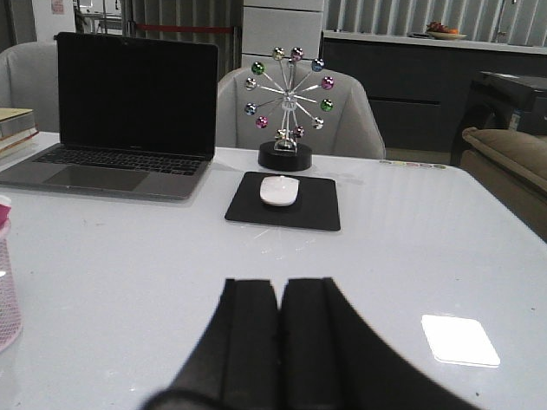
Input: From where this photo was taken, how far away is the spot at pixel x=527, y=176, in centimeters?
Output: 124.5 centimeters
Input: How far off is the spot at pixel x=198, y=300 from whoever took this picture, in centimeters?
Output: 42.6 centimeters
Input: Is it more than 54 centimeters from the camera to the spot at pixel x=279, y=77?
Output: yes
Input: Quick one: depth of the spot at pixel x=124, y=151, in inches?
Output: 31.6 inches
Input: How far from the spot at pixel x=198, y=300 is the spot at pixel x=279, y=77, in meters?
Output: 0.761 meters
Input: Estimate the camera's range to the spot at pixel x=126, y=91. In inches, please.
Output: 31.1 inches
